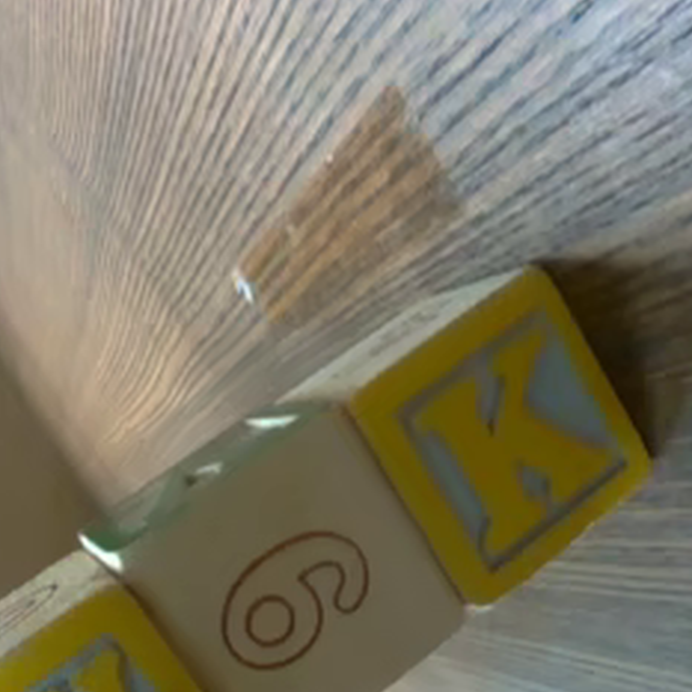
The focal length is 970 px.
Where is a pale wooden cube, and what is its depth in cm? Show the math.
Location: (268, 550)
Endpoints: (183, 650), (392, 494)
Size in pixels = √((392 − 183)² + (650 − 494)²) = 261 px
True size ≈ 2.7 cm
Depth = focal length × true size / size in pixels = 970 × 2.7 / 261 = 10.0 cm
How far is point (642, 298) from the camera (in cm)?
10.1
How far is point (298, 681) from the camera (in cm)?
10.1
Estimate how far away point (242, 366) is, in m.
0.240
